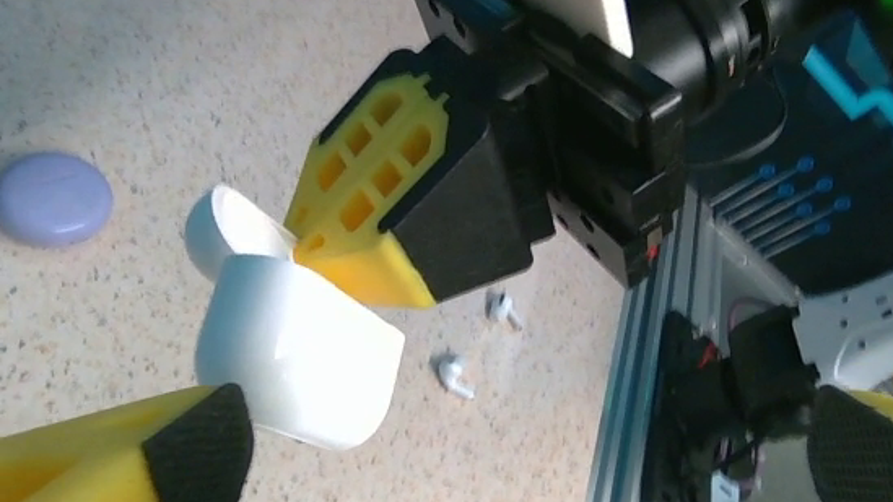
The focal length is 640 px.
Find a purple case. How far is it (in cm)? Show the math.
Location: (49, 199)
Edge pixels: (56, 151), (56, 246)
Size in the image = 246 - 151 = 95 px
Physical size ≈ 4.9 cm
Distance from the camera = focal length × physical size / size in the image = 640 × 4.9 / 95 = 33.0 cm
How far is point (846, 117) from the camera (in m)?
0.687
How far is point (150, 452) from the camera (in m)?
0.071
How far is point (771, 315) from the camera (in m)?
0.484
